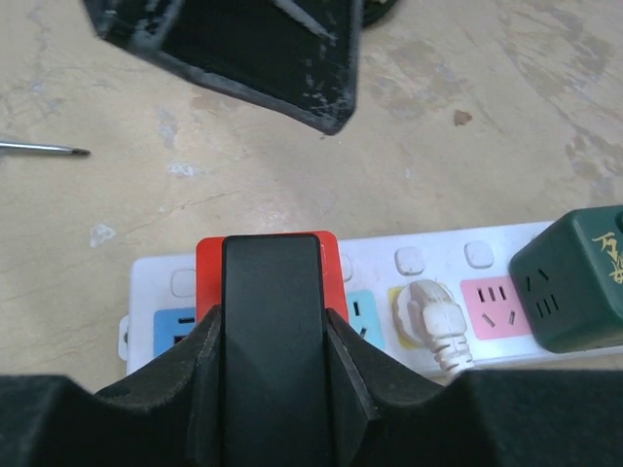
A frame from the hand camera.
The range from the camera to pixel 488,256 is 24.9 centimeters.
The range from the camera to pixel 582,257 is 19.3 centimeters.
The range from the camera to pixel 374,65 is 35.5 centimeters.
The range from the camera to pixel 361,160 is 31.0 centimeters.
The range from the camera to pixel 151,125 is 30.7 centimeters.
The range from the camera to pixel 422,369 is 21.5 centimeters.
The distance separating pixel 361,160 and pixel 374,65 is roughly 9.8 centimeters.
